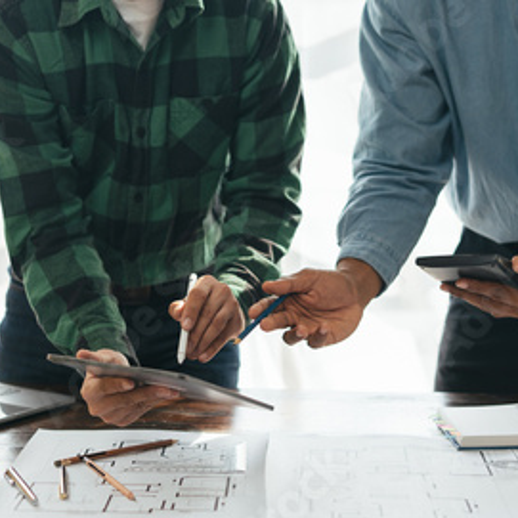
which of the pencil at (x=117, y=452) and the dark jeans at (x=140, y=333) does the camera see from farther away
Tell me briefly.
Looks like the dark jeans.
